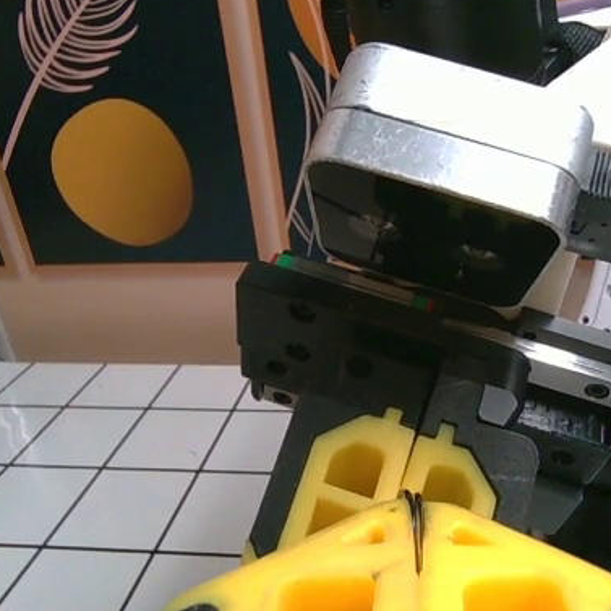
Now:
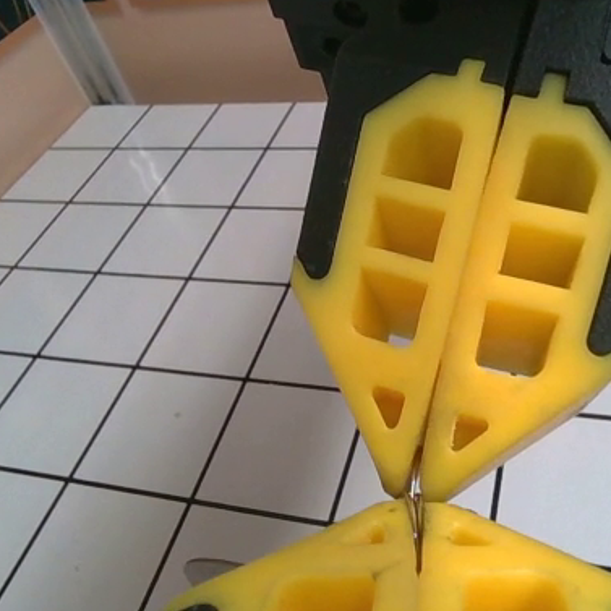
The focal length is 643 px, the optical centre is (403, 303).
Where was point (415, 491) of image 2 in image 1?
moved
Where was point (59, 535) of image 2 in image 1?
out of view
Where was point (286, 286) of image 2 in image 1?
[152, 552]
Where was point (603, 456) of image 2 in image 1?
out of view
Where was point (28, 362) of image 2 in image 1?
out of view
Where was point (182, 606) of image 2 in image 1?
on the gripper
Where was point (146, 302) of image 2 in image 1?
out of view
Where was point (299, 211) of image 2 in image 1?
[174, 473]
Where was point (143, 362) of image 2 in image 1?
out of view
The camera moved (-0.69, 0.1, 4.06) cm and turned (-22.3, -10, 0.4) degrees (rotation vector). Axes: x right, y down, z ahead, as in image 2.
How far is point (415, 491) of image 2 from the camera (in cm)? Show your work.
In image 1: it moved, so can't triangulate
Estimated depth ≈ 9.8 cm
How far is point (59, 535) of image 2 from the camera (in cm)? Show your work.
In image 1: out of view, so can't triangulate
Estimated depth ≈ 42.5 cm
